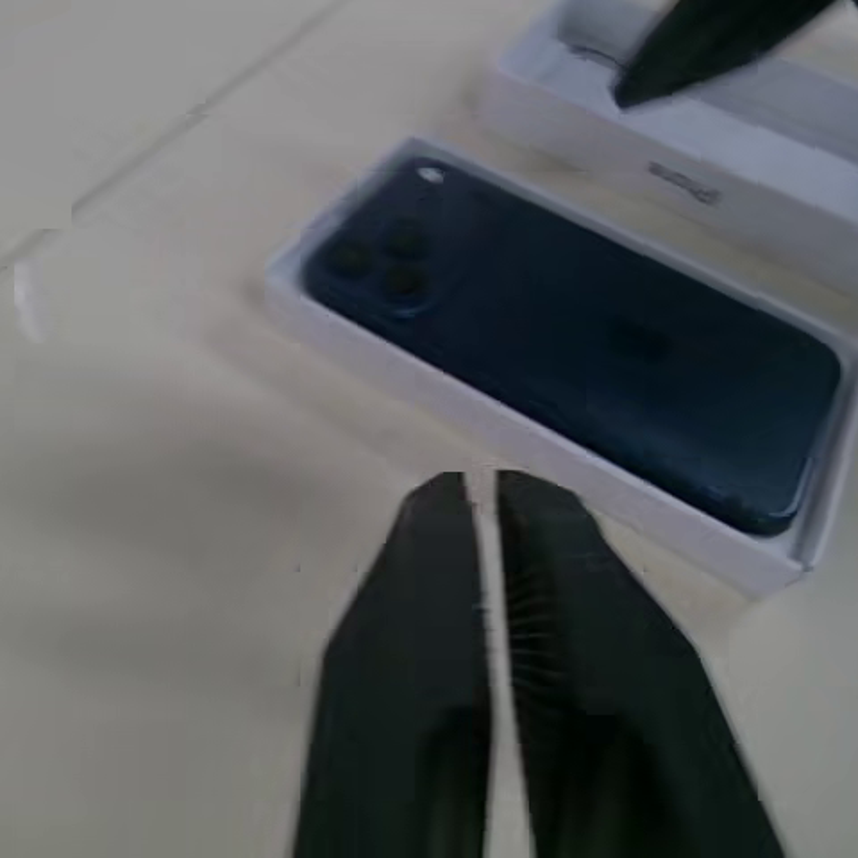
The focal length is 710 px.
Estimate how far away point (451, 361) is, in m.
0.200
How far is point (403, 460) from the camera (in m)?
0.211
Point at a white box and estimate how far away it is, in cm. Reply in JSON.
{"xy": [440, 394], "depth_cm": 20.5}
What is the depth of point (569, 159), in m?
0.288
